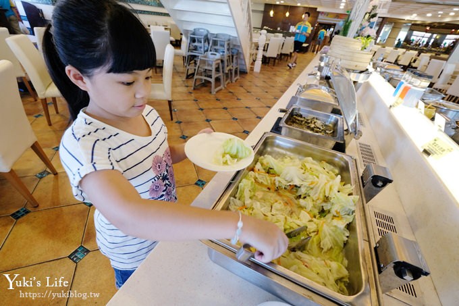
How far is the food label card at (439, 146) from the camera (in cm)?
102.4
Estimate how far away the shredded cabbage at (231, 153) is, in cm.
94.1
